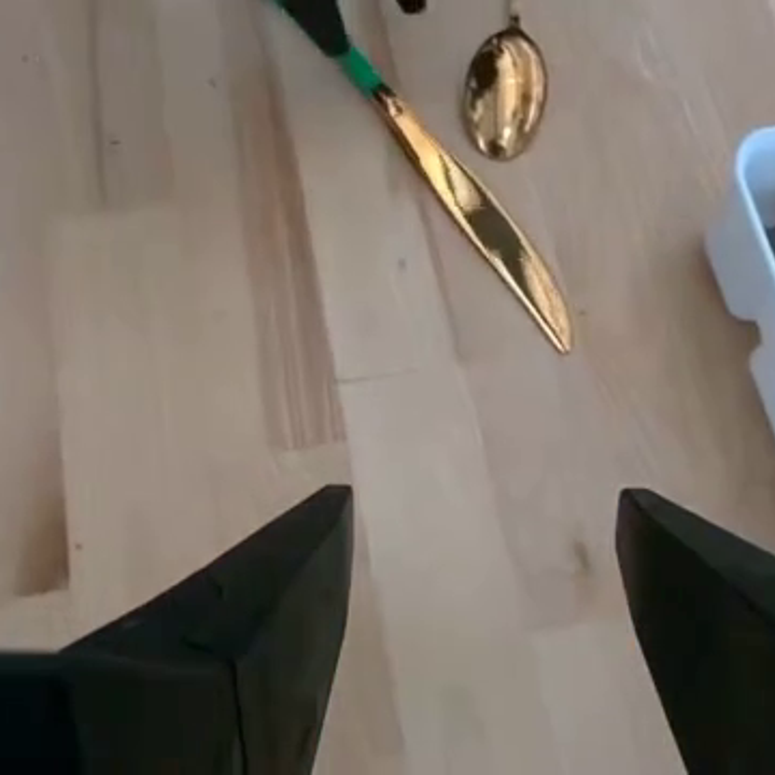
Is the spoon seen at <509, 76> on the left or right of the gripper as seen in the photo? right
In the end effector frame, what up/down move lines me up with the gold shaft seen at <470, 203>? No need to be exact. 28 mm up
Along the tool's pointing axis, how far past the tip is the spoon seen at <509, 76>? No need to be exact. 221 mm
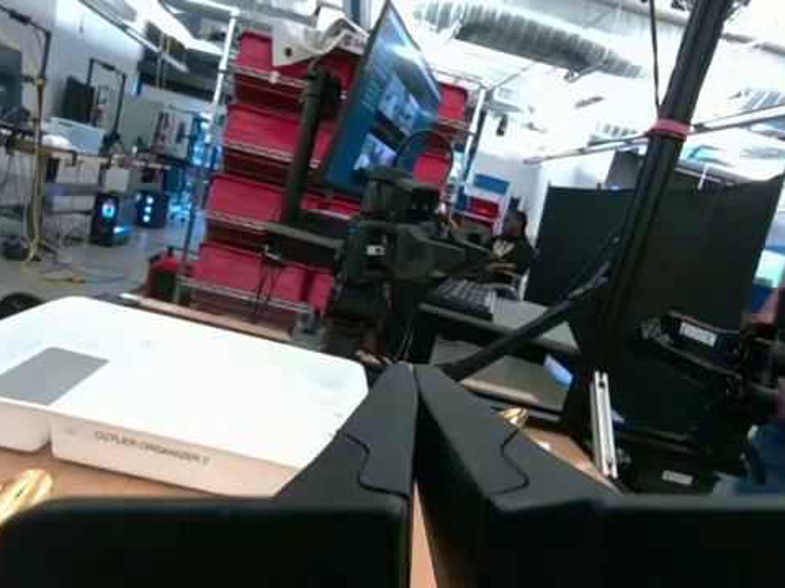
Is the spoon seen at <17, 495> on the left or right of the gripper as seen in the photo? left
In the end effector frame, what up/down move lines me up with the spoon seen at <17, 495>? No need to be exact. 177 mm down
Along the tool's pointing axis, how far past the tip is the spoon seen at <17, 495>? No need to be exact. 175 mm
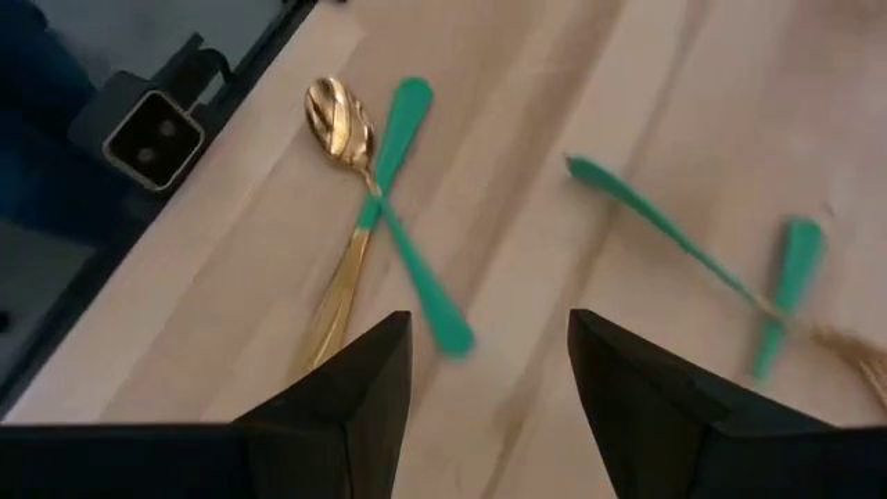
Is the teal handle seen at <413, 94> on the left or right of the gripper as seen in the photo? left
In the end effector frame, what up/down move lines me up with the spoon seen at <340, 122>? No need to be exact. 36 mm up
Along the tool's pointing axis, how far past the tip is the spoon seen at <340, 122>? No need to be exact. 157 mm
